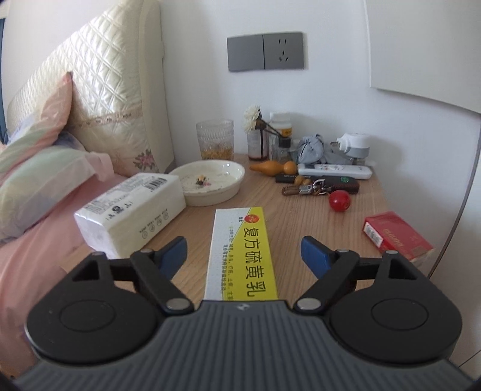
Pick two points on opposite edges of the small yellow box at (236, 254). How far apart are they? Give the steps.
True size: about 5.1 cm
Endpoints: (209, 255), (270, 253)
Size in the image = sqrt((270 - 209)^2 + (255 - 253)^2) = 61 px
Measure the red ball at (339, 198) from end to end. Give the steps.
True size: about 3.1 cm
Endpoints: (339, 189), (339, 211)
Size in the image = 211 - 189 = 22 px
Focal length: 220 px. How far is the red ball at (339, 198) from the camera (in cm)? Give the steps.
Depth = focal length * true size / size in the image = 220 * 3.1 / 22 = 31.0 cm
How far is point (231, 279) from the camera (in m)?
0.160
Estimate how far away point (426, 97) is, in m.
0.335
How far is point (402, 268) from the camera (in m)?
0.072
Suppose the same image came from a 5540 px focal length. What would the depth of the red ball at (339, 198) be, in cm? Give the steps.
Depth = focal length * true size / size in the image = 5540 * 3.1 / 22 = 780.6 cm
